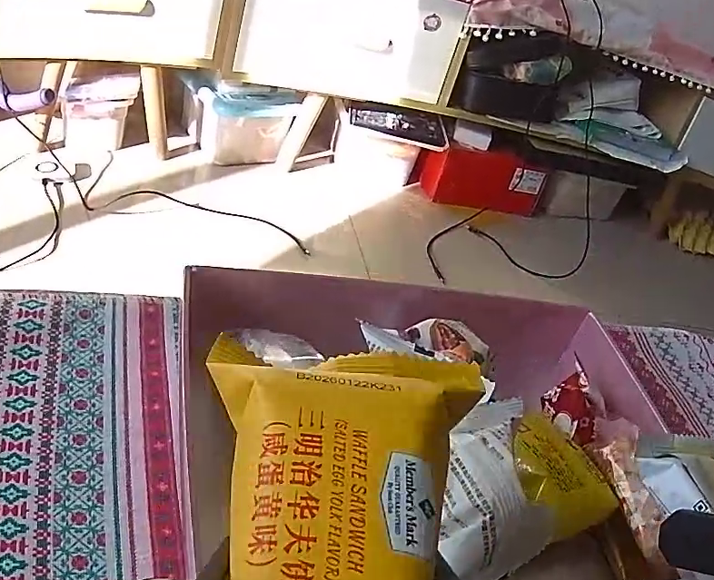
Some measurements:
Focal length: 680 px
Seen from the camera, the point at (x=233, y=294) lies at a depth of 0.353 m.
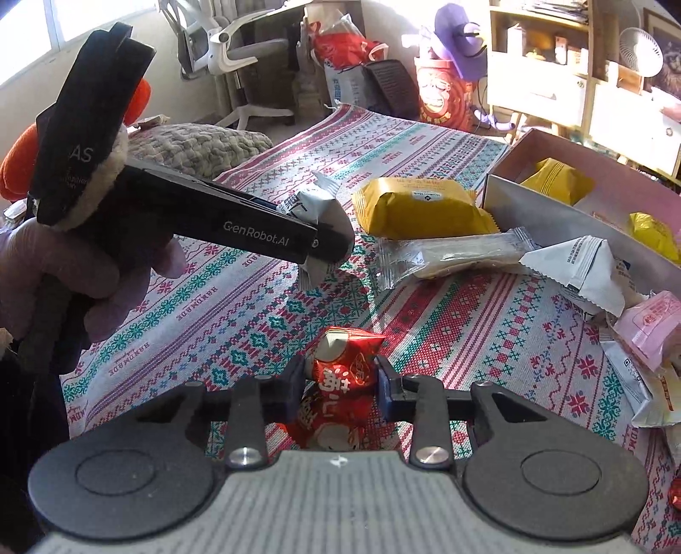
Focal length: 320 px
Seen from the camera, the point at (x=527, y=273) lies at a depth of 0.207 m.
